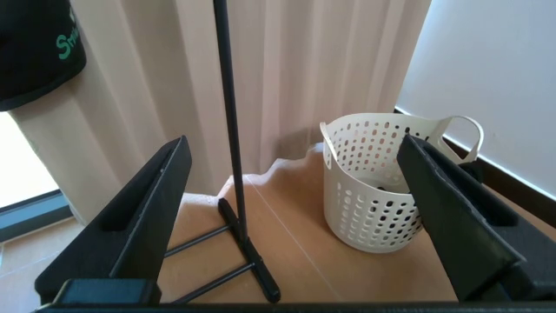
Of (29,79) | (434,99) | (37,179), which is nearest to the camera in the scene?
(29,79)

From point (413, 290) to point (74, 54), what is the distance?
1024 millimetres

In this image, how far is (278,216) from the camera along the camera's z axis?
1.029 metres

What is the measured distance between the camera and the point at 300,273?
0.866 metres

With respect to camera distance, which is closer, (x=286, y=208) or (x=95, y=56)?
(x=95, y=56)

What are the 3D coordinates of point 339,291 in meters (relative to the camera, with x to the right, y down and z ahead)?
(0.183, 0.394, 0.827)

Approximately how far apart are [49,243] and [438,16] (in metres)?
1.626

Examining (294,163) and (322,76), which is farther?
(294,163)

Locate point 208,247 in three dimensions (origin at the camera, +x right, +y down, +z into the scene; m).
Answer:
(-0.224, 0.296, 0.928)

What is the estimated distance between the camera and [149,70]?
754 millimetres

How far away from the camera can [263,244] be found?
94.0cm

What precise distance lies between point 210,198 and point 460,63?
1098 mm

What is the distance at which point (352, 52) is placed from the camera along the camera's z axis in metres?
1.048

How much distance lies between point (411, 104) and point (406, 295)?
870mm

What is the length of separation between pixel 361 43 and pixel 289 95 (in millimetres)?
340

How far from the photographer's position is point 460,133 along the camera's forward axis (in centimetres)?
118.9

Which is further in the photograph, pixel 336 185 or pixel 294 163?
pixel 294 163

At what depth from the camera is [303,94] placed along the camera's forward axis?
39.65 inches

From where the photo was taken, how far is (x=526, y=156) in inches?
39.91

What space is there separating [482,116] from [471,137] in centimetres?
10.2

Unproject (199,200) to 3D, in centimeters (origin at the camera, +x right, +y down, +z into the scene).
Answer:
(-29.3, 16.5, 107.7)

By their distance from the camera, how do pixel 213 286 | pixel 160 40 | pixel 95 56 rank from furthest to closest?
pixel 213 286, pixel 160 40, pixel 95 56

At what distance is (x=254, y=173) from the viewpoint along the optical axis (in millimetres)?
1132
